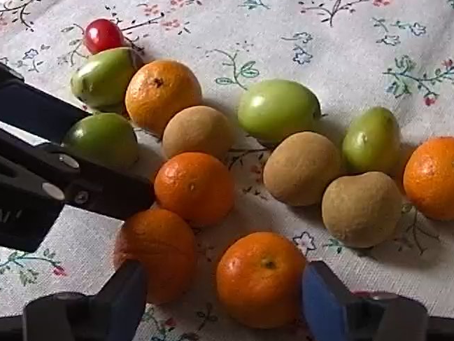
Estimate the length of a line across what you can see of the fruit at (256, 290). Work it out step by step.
Physical size ≈ 3.2 cm
Edge pixels: (252, 327), (265, 231)
Size in pixels = √((265 − 252)² + (327 − 231)²) = 97 px
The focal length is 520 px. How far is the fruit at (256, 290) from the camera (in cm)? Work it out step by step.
Distance from the camera = focal length × physical size / size in pixels = 520 × 3.2 / 97 = 17.2 cm
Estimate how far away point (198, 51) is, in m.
0.273
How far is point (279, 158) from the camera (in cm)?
19.7
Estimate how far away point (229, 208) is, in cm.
19.9
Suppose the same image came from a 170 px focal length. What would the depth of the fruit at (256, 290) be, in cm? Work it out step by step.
Distance from the camera = focal length × physical size / size in pixels = 170 × 3.2 / 97 = 5.6 cm
